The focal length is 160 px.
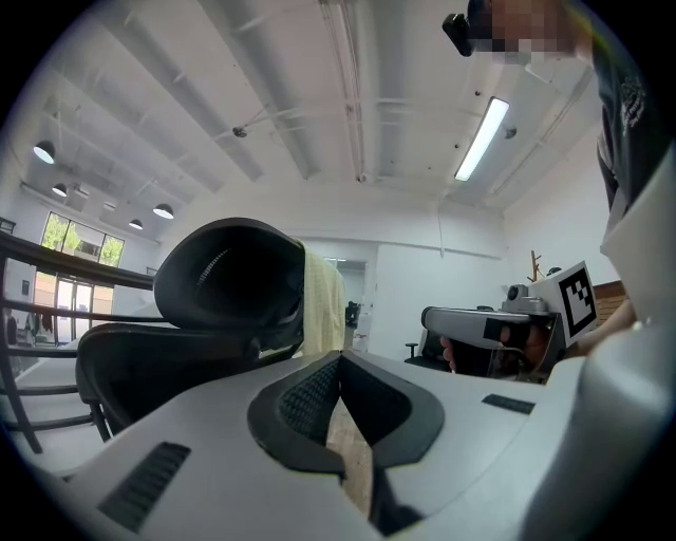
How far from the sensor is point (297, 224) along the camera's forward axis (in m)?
2.91

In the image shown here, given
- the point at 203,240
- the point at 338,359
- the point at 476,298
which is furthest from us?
the point at 476,298

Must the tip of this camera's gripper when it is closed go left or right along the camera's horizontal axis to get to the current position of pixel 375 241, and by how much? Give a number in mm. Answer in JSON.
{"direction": "right", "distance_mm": 605}

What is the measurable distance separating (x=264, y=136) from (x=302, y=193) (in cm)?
129.3

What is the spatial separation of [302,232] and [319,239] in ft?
1.12

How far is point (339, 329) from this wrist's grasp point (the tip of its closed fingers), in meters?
0.17

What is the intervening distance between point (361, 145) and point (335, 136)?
467mm

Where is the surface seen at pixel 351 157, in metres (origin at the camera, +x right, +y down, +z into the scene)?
(0.217, -1.892, 2.337)

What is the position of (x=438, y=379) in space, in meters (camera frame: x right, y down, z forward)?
(0.047, 0.051, 0.059)

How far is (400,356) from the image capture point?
224.6cm

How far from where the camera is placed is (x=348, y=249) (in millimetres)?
3448

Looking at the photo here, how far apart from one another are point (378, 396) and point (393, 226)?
9.046 ft

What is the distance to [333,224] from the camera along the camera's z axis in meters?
2.76

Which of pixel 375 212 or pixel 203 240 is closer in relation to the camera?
pixel 203 240

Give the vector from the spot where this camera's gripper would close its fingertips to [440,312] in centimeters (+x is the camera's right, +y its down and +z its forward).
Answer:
(10.1, -1.0, 3.9)

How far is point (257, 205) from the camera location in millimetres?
3213

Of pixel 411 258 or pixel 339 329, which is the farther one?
pixel 411 258

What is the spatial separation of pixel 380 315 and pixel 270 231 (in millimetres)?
2508

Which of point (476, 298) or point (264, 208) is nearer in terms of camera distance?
point (476, 298)

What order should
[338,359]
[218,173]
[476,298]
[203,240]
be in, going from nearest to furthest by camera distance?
[338,359]
[203,240]
[476,298]
[218,173]

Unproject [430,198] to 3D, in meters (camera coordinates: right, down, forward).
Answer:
(1.672, -1.325, 2.515)

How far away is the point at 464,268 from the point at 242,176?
4959 mm

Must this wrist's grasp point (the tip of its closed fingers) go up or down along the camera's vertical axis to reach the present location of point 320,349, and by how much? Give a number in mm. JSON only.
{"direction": "down", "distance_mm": 58}

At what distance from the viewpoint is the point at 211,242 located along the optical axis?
152 millimetres

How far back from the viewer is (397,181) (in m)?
2.62

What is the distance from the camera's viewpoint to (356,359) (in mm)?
92

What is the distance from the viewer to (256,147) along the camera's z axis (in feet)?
7.79
